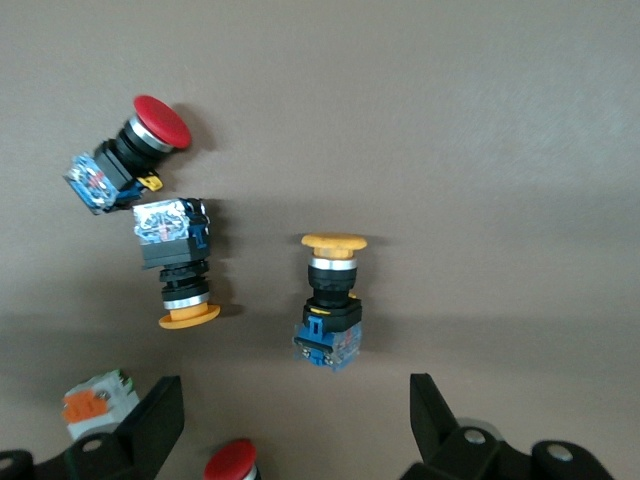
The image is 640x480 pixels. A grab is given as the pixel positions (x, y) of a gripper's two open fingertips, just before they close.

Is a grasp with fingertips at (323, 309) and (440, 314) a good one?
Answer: No

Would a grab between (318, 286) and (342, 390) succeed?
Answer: No

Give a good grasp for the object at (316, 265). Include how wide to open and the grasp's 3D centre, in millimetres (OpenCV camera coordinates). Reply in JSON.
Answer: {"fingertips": [[286, 282], [384, 271]], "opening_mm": 63, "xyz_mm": [8, 22, 243]}

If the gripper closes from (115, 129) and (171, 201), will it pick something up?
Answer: No

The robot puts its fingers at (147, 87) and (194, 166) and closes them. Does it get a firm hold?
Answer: Yes

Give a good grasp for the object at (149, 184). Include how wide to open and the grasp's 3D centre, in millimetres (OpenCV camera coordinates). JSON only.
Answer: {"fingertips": [[124, 109], [215, 152]], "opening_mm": 67, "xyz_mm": [-97, -71, 245]}

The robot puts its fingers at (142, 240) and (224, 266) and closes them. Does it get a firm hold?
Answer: Yes

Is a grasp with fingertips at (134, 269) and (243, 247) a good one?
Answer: Yes

